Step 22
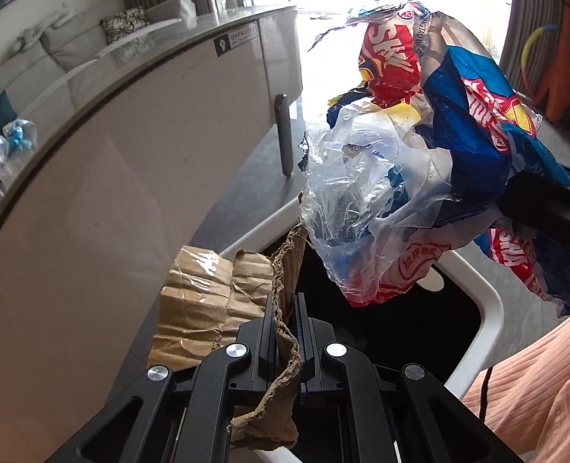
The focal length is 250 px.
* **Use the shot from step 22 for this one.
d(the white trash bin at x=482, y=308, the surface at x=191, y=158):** 13.6 inches
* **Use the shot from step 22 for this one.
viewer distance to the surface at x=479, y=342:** 5.3 inches
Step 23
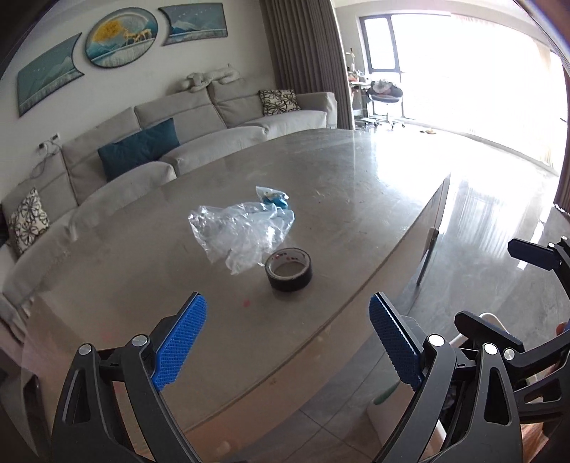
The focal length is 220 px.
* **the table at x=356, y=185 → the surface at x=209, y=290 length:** 11.9 inches
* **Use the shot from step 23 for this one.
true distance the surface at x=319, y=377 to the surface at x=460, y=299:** 24.1 inches
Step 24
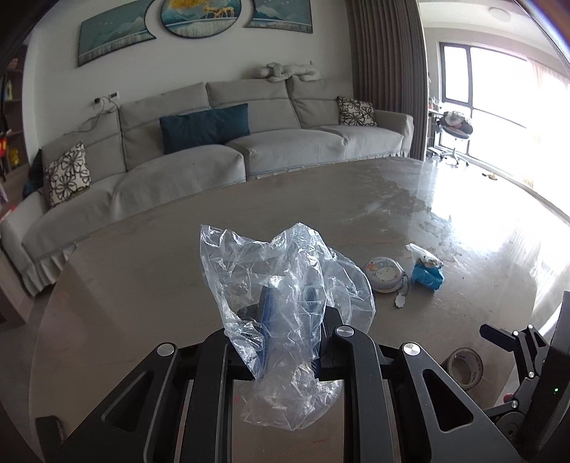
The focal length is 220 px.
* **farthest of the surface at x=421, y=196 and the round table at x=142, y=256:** the surface at x=421, y=196
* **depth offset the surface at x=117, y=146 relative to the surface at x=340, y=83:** -30.5 inches
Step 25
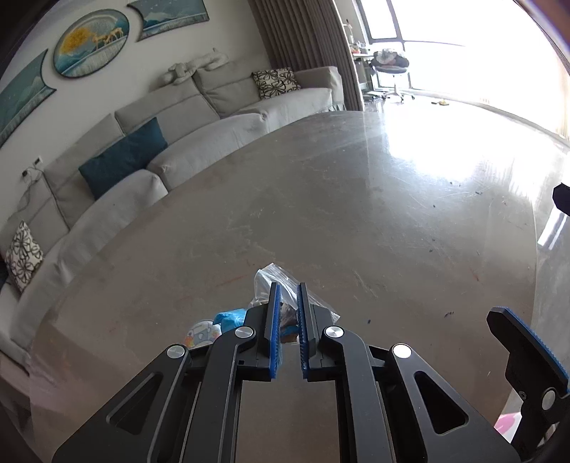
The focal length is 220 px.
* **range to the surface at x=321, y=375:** 2.6 inches
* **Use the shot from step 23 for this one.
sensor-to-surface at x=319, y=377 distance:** 10.3 inches
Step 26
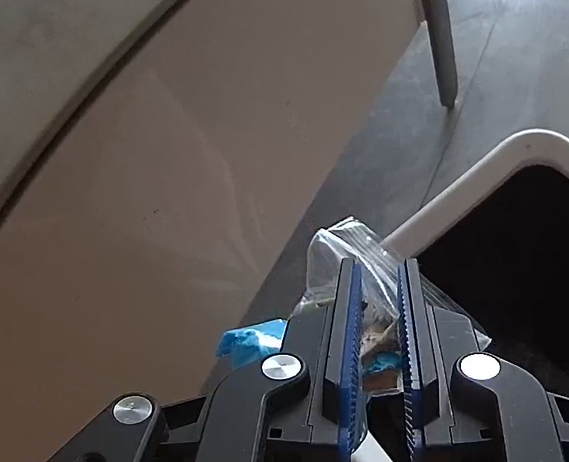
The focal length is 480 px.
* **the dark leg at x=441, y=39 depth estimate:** 21.4 inches
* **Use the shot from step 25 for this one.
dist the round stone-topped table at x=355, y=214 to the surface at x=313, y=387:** 7.4 inches
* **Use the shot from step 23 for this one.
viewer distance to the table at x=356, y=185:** 14.9 inches
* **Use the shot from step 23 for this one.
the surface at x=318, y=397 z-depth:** 17.0 inches
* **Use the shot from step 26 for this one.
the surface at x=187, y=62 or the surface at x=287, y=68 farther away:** the surface at x=287, y=68
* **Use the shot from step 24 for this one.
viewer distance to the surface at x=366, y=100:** 81.1 inches
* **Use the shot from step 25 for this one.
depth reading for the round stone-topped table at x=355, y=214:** 9.7 inches
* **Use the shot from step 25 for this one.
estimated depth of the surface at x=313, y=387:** 5.1 inches
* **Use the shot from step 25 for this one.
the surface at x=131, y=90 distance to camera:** 45.5 inches
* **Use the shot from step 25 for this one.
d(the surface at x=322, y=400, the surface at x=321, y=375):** 3.4 inches
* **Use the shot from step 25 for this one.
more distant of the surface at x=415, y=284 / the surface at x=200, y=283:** the surface at x=200, y=283
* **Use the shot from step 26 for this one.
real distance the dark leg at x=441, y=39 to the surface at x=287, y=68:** 11.8 inches
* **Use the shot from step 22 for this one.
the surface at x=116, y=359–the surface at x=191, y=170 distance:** 10.4 inches
